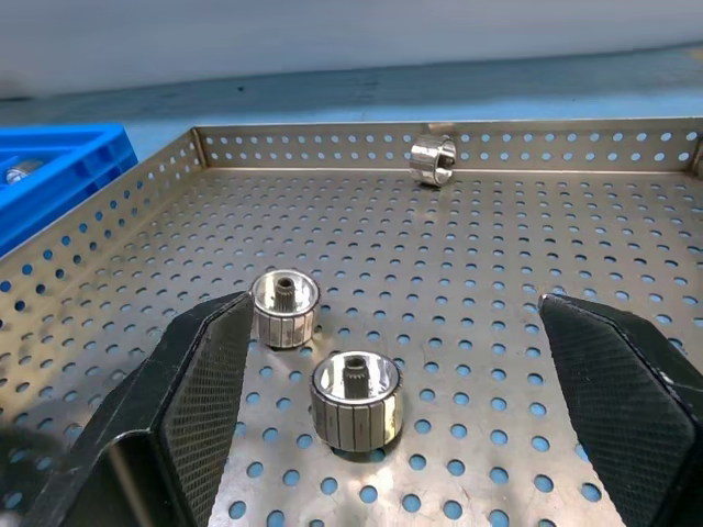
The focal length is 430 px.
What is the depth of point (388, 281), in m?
0.241
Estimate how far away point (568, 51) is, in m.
0.535
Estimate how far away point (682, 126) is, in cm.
28.7
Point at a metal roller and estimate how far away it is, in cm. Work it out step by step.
Position in the image: (355, 384)
Edge pixels: (356, 351), (356, 451)
Size in the image = 451 − 351 = 100 px
Physical size ≈ 3.7 cm
Distance from the camera = focal length × physical size / size in the image = 430 × 3.7 / 100 = 15.9 cm
